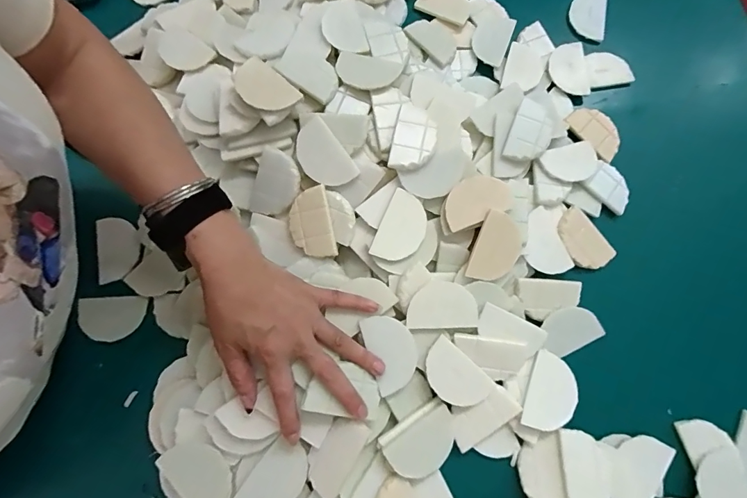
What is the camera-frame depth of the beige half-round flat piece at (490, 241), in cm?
40.8
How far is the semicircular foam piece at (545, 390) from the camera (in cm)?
39.5
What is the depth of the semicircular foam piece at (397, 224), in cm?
40.7
